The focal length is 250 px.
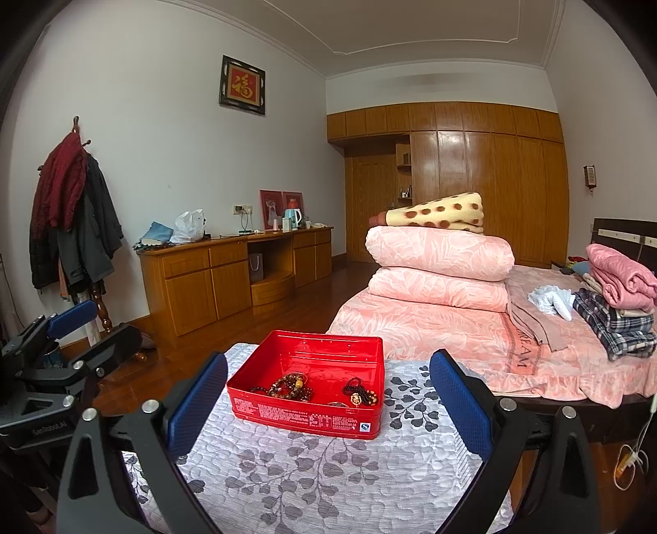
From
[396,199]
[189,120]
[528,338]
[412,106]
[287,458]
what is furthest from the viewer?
[396,199]

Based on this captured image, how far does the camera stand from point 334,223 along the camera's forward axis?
406.6cm

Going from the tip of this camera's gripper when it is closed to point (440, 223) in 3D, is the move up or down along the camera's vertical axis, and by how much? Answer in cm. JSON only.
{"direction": "up", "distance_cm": 27.1}

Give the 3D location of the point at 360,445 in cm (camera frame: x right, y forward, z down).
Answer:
(4.8, 31.2, 24.2)

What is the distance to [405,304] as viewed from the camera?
101.2cm

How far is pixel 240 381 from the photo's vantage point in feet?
1.305

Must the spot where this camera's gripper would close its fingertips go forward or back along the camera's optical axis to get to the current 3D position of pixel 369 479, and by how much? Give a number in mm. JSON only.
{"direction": "forward", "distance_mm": 119}

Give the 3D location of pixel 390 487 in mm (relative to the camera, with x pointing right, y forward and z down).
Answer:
(79, 232, 262)

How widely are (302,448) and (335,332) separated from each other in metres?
0.676

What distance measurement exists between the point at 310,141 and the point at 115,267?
9.769ft

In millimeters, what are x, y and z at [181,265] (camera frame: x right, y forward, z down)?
(-964, 1466, -96)

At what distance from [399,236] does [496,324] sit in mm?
531

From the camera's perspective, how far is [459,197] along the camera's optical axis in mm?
932

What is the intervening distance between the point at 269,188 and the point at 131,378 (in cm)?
235.5

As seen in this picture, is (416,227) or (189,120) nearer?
(416,227)

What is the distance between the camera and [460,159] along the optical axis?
274.2cm

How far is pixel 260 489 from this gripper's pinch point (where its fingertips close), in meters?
0.265

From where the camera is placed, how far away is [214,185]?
2074mm

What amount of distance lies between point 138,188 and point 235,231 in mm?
1091

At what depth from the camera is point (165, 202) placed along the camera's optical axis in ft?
5.457

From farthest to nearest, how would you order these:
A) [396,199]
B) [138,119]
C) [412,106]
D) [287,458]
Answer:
1. [396,199]
2. [412,106]
3. [138,119]
4. [287,458]

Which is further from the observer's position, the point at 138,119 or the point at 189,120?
the point at 189,120

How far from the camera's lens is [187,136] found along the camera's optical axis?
66.95 inches

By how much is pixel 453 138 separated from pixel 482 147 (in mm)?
410

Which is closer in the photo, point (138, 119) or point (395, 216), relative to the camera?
point (395, 216)

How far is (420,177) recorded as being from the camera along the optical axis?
3.086 metres

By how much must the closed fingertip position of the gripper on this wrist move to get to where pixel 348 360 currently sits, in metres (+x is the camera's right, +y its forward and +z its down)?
(0.044, 0.410, 0.140)
